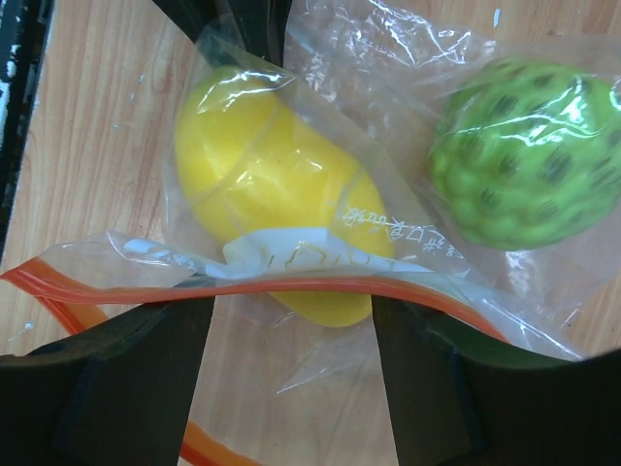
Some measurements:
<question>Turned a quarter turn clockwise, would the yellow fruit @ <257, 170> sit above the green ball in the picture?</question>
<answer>yes</answer>
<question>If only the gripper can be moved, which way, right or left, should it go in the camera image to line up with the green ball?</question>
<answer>right</answer>
